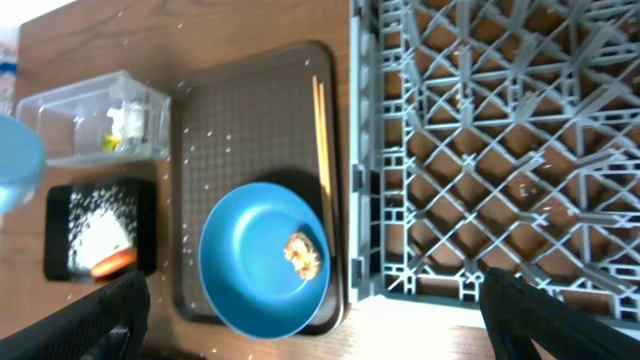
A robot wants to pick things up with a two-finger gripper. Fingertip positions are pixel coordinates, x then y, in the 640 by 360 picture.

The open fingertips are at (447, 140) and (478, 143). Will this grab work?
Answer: No

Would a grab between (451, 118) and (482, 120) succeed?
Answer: Yes

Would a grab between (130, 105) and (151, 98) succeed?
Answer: Yes

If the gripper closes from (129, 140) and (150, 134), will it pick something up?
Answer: No

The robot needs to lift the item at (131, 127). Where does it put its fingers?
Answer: [[104, 172], [106, 147]]

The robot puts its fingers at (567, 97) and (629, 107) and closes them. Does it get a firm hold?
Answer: Yes

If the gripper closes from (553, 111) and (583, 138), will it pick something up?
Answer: No

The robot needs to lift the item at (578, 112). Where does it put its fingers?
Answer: [[577, 92], [623, 97]]

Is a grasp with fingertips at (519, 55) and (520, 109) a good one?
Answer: No

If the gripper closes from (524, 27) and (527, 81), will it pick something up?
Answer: Yes

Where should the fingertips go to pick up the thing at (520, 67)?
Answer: [[513, 47], [533, 63]]

